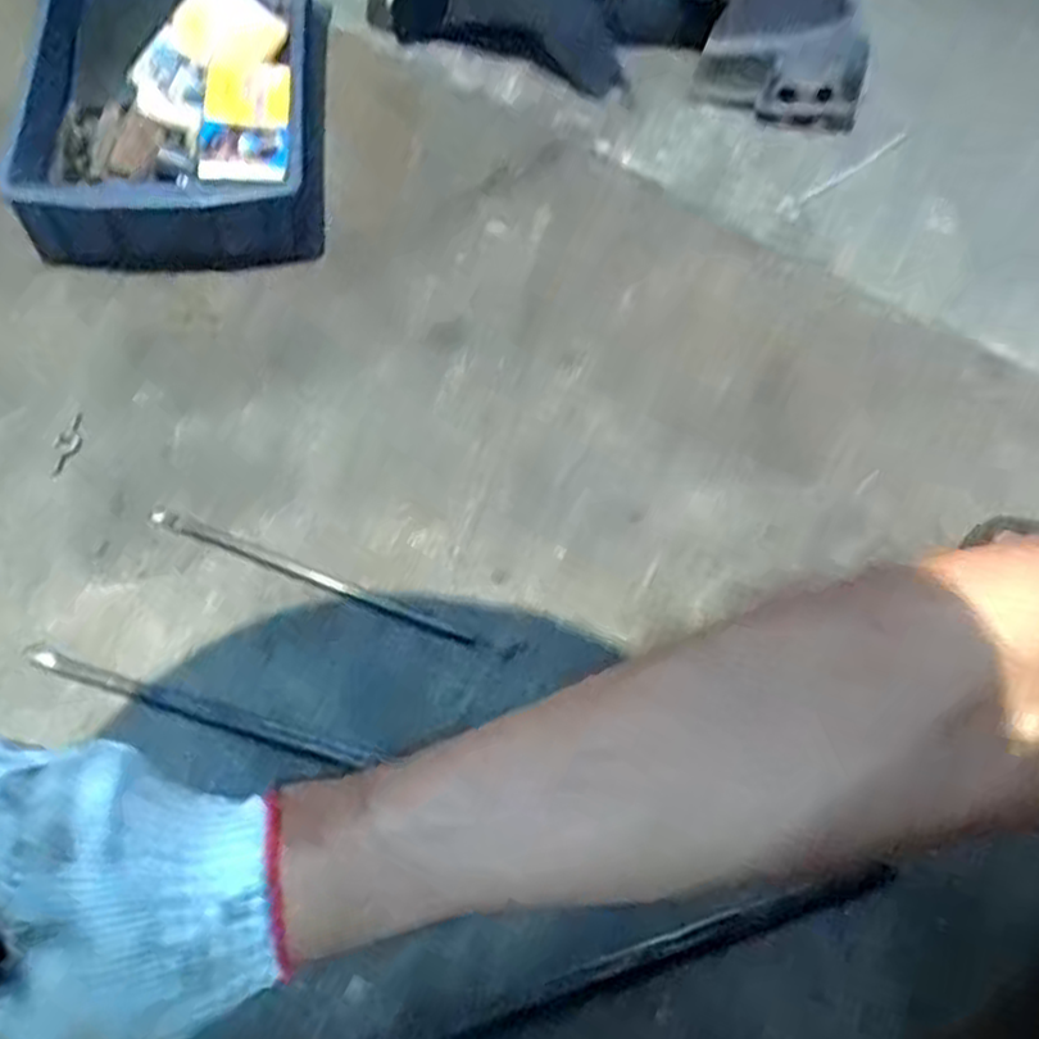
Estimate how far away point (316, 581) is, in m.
0.651
